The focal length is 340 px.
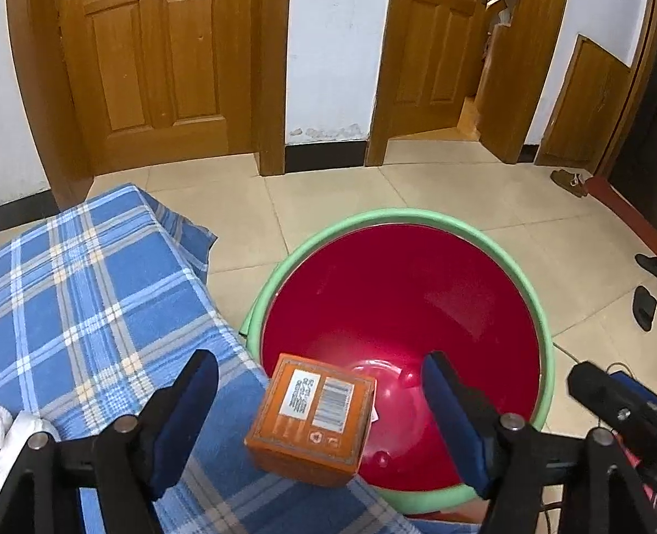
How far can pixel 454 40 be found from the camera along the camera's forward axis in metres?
1.430

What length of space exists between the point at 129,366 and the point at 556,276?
132.6 centimetres

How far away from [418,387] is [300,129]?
3.512 feet

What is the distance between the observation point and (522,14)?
1157mm

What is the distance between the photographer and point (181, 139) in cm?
128.6

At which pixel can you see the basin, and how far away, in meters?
(544, 343), 0.228 meters

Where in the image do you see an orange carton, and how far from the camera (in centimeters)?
(311, 422), 11.9 centimeters

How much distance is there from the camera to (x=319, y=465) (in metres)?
0.110

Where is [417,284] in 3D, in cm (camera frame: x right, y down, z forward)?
(9.4, 1.8, 34.8)

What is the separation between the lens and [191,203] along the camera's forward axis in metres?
1.164

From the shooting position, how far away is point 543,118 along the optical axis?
58.94 inches

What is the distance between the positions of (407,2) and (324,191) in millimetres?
815

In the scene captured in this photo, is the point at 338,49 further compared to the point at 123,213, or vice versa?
the point at 338,49

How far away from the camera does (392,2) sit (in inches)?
35.92

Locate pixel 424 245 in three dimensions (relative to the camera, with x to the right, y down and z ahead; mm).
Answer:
(91, -20, 311)

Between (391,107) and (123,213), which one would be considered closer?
(123,213)

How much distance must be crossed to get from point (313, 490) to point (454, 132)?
83.40 inches

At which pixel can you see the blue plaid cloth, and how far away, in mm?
(53, 299), 197 mm

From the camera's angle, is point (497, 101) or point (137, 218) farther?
point (497, 101)

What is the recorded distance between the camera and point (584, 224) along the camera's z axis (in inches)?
53.14
